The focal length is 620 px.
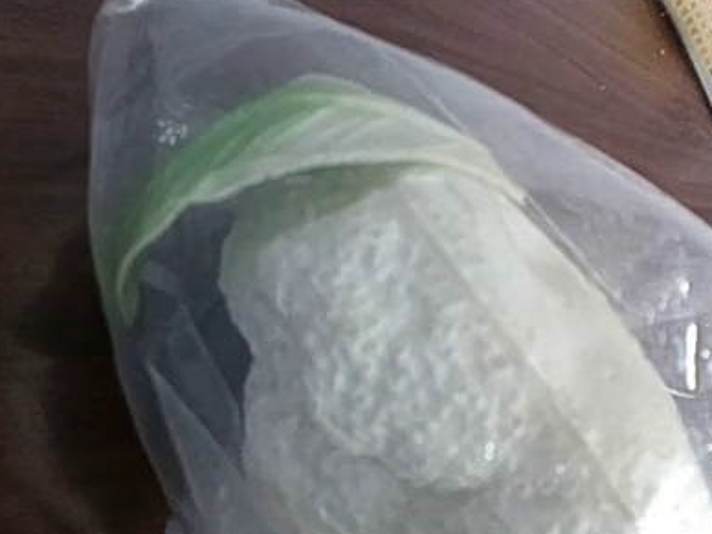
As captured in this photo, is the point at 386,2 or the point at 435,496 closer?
the point at 435,496

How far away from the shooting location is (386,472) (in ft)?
0.248

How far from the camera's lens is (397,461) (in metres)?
0.075

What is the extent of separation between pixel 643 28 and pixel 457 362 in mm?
483

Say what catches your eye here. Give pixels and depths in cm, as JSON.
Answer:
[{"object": "cauliflower", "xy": [461, 411], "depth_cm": 7.3}]

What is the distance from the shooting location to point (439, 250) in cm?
7.7

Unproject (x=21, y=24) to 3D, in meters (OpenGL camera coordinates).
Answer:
(-0.085, 0.064, -0.135)

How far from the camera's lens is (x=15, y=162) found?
12.6 cm

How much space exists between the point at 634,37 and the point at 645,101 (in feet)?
0.238

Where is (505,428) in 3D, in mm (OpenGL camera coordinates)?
(18, -19, -72)

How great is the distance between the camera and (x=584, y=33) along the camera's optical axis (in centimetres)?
35.3

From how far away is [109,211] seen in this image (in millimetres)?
132

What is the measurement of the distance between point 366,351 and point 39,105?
10.8 centimetres

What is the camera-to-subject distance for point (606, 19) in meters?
0.392

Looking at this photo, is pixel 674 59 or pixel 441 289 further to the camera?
pixel 674 59

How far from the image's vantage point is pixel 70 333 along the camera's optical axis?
123mm

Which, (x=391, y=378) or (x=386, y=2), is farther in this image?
(x=386, y=2)
